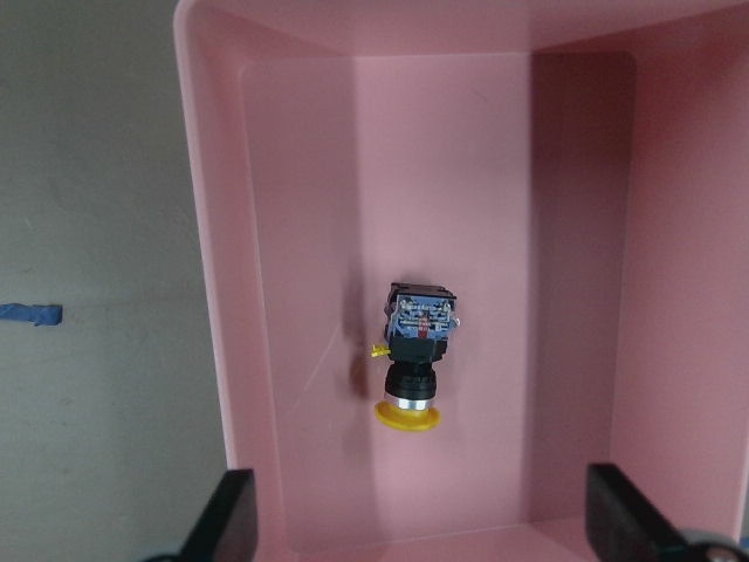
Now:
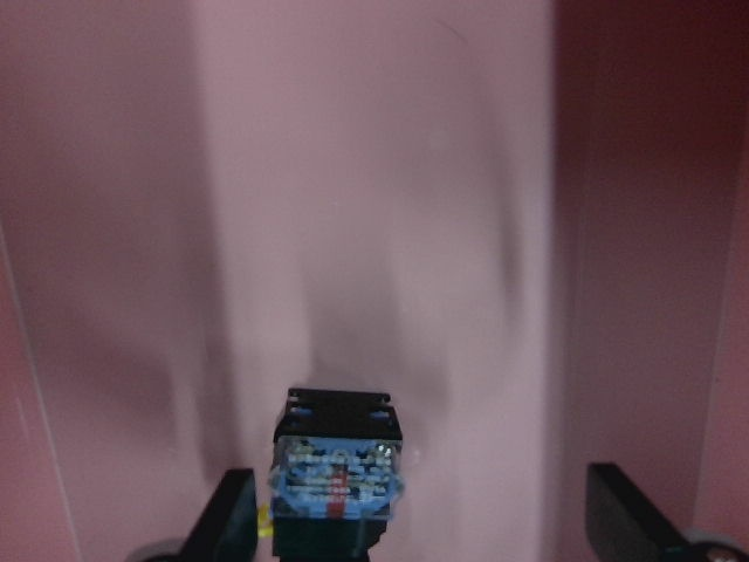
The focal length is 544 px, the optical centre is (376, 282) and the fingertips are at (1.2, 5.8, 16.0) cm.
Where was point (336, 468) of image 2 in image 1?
[424, 312]
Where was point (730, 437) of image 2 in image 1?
[631, 312]
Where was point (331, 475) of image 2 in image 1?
[421, 316]
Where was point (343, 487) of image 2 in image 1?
[427, 322]
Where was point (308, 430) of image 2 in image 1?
[410, 292]
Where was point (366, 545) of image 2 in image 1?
[437, 354]
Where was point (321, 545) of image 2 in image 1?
[414, 354]
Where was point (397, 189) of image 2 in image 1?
[450, 176]
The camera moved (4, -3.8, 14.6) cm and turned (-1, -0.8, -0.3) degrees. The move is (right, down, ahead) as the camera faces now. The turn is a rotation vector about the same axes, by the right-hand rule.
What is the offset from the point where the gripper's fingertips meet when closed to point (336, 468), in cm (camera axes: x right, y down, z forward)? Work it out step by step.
Match in image 1: (424, 312)
Lens distortion: small
Without the rotation = (424, 312) rotated by (1, 0.8, 0.3) degrees = (431, 303)
Shift in y = 303 - 468 = -165 px
Pixels from centre = 303 - 282 = 21 px
Depth = (focal length * move down - pixels from centre * move ahead) / shift = (544 * (-3.8) - 21 * 14.6) / (-165) = (-2067.2 - 306.6) / (-165) = -2373.8 / (-165) = 14.4 cm
Right of the camera = (x - centre x) * depth / focal length = (336 - 376) * 14.4 / 544 = -1.1 cm
Down from the camera = (y - centre y) * depth / focal length = (468 - 282) * 14.4 / 544 = 4.9 cm
From the fingertips = (right, down, depth) - fingertips = (-1.1, 4.9, 14.4) - (1.2, 5.8, 16.0) = (-2.3, -0.9, -1.6) cm
Between the fingers? maybe
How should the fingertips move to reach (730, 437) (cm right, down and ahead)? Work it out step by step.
Match in image 1: (631, 312)
Lens distortion: small
Without the rotation = (631, 312) rotated by (1, 0.8, 0.3) degrees = (640, 304)
Shift in y = 304 - 437 = -133 px
Pixels from centre = 304 - 282 = 22 px
Depth = (focal length * move down - pixels from centre * move ahead) / shift = (544 * (-3.8) - 22 * 14.6) / (-133) = (-2067.2 - 321.2) / (-133) = -2388.4 / (-133) = 18.0 cm
Right of the camera = (x - centre x) * depth / focal length = (730 - 376) * 18.0 / 544 = 11.7 cm
Down from the camera = (y - centre y) * depth / focal length = (437 - 282) * 18.0 / 544 = 5.1 cm
From the fingertips = (right, down, depth) - fingertips = (11.7, 5.1, 18.0) - (1.2, 5.8, 16.0) = (10.5, -0.7, 2.0) cm
Between the fingers? no
